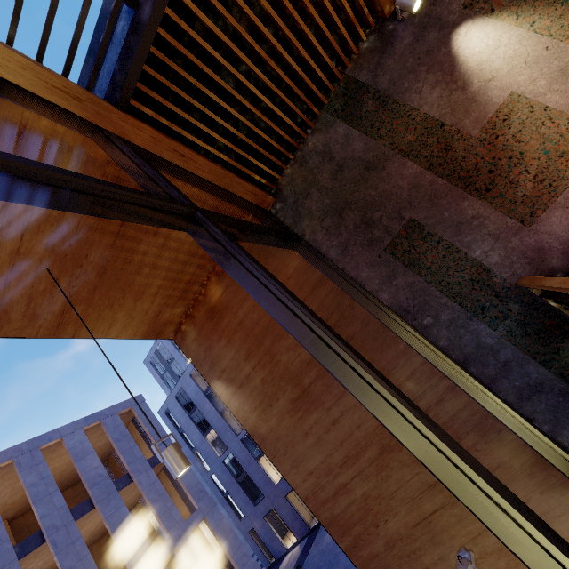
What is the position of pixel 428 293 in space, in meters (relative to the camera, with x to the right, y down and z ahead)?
(1.67, 0.11, 3.31)

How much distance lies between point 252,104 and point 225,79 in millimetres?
427

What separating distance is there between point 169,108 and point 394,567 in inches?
239

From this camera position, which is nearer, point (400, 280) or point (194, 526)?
point (400, 280)

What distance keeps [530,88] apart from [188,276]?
473 cm

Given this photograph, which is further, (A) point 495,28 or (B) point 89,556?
(B) point 89,556

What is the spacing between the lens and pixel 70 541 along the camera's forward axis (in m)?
12.4

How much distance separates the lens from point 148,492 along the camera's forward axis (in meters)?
15.5

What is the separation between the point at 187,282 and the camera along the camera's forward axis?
4.65 meters

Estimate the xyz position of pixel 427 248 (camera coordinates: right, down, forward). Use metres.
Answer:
(1.65, -0.42, 3.30)

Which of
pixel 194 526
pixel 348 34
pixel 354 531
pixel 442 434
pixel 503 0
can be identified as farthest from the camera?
pixel 194 526

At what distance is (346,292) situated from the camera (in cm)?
371

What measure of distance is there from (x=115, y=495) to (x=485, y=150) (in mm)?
19956

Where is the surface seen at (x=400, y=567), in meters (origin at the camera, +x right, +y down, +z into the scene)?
(1.45, 3.53, 3.55)

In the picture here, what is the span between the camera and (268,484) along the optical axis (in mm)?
28953

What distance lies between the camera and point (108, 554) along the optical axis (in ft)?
60.5

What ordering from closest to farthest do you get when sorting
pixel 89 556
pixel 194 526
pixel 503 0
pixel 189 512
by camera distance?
pixel 503 0
pixel 89 556
pixel 194 526
pixel 189 512

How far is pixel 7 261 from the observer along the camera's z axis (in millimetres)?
3119

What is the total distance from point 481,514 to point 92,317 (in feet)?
15.3

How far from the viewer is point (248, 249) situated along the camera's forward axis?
445 centimetres

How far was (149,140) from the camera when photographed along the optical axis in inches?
113

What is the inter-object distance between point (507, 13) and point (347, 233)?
2.67 metres

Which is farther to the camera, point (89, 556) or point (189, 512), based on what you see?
point (189, 512)
